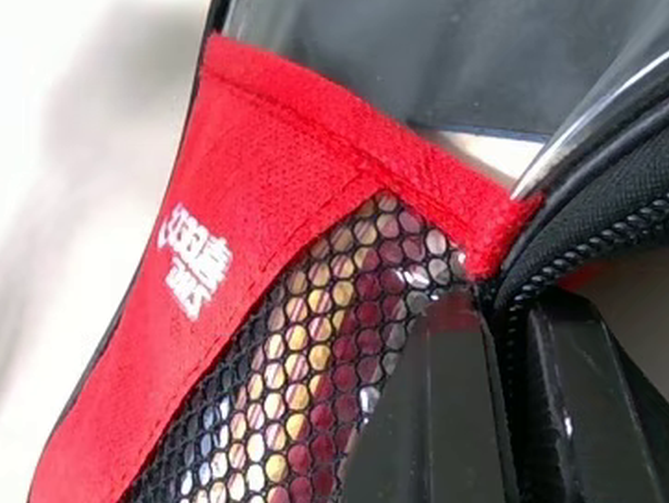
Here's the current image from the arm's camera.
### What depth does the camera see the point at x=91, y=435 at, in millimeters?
162 millimeters

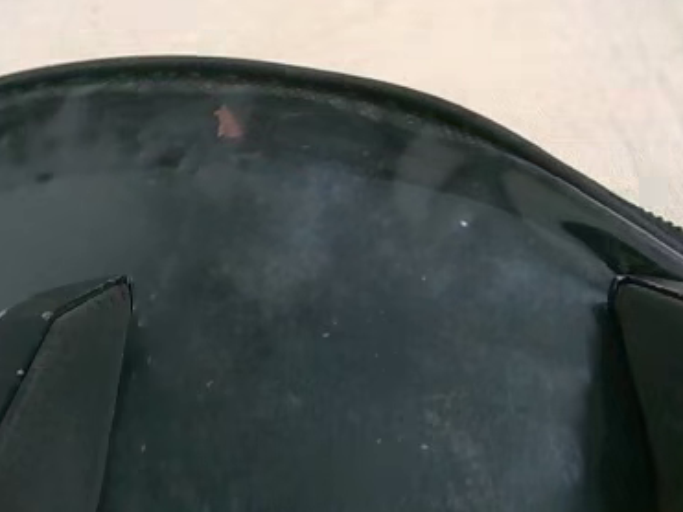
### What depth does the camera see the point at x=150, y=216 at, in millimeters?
119 millimeters

